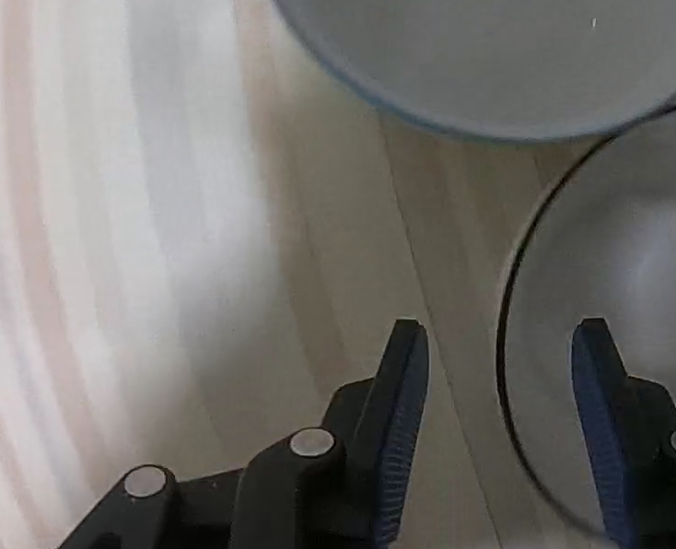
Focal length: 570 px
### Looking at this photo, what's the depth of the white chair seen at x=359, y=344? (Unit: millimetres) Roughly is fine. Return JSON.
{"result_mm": null}

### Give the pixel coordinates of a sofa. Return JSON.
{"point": null}

